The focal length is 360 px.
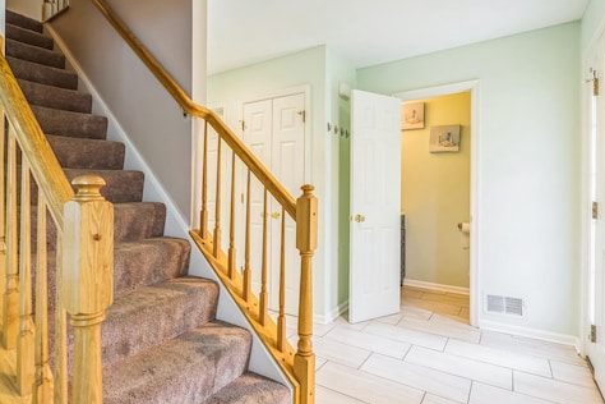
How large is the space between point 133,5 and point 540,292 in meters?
3.67

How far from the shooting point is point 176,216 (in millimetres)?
2173

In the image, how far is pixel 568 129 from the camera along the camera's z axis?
2.83 meters

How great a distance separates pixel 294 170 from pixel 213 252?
4.55 feet

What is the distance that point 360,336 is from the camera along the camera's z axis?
9.51 ft

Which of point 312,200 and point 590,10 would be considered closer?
point 312,200

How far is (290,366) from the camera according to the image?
1.78 meters

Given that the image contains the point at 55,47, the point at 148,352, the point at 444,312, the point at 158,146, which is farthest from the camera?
the point at 444,312

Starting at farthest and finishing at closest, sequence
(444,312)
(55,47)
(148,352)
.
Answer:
(444,312) → (55,47) → (148,352)

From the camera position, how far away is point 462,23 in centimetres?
274

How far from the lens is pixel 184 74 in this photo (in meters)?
2.09

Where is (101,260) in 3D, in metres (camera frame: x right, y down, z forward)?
(-0.45, 0.13, 0.75)

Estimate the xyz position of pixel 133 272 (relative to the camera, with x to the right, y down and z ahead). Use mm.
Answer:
(-853, 355, 1728)

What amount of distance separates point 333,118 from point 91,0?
2146 mm

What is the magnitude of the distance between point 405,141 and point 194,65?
3026 millimetres

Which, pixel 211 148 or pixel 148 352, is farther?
pixel 211 148

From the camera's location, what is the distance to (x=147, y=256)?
1797mm

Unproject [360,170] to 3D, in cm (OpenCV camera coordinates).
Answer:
(50, -28, 323)

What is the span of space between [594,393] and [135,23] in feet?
11.8

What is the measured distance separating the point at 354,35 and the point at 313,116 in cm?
72

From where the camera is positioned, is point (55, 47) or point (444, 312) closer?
point (55, 47)

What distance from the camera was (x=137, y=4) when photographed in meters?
2.29

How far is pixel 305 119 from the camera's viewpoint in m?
3.16
